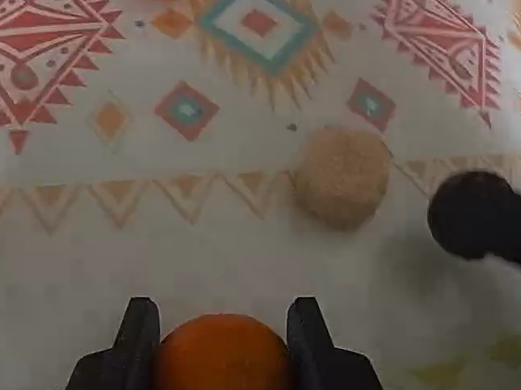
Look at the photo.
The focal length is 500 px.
Would moving the orange seen at (224,386) leftward in the camera view bring it horizontally closer to the pale round fruit seen at (341,178)?
no
In a pixel editor, which arrow, right or left, would you hold to drag a marker placed on the pale round fruit seen at (341,178) over to the orange seen at (224,386)?
left
Would the pale round fruit seen at (341,178) have a smaller row number than the orange seen at (224,386) in an image array where row 0 is the top?
yes
